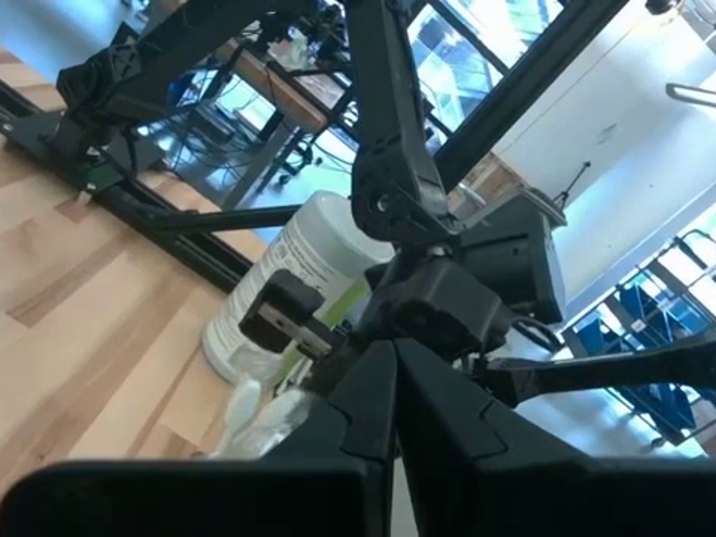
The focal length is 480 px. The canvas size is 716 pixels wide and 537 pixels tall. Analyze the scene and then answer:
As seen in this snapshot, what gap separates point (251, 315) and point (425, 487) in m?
0.236

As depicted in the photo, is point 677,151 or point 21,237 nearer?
point 21,237

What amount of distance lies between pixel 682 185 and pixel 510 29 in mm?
1993

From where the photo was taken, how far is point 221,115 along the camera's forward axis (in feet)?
9.614

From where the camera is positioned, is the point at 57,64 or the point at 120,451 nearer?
the point at 120,451

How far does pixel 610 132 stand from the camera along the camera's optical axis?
4.297 metres

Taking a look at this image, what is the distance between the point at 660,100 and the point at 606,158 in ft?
1.983

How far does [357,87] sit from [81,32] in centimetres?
347.1

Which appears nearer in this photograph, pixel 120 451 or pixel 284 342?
pixel 284 342

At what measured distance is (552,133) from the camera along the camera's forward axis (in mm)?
4477

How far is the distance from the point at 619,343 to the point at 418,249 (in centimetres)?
481.5

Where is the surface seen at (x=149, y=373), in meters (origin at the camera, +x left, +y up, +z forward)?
(0.200, -0.101, 0.460)

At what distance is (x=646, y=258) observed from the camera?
4371 millimetres

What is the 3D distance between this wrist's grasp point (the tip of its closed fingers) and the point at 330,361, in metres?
0.173

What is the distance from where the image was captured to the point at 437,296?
0.867ft

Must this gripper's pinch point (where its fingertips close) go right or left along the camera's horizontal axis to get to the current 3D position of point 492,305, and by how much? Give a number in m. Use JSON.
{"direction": "right", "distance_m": 0.066}

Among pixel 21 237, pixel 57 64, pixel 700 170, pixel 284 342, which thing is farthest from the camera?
pixel 700 170

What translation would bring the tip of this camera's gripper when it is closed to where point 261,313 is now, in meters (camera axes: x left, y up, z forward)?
(0.069, -0.008, 0.190)

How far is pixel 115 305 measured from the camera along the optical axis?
0.494 m

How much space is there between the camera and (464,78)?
168.08 inches

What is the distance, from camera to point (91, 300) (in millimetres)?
478

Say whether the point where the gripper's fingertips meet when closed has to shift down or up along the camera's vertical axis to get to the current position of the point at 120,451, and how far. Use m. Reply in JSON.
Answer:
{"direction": "down", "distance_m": 0.128}

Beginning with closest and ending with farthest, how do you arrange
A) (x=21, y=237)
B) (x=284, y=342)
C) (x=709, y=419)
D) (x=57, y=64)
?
(x=284, y=342) → (x=21, y=237) → (x=57, y=64) → (x=709, y=419)

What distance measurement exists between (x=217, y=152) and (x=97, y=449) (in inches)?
98.14

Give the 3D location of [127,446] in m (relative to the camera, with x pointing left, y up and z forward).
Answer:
(0.190, -0.147, 0.392)

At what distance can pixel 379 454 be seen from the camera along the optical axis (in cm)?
6.0

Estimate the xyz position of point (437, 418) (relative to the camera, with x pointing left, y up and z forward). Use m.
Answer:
(-0.012, -0.023, 0.072)
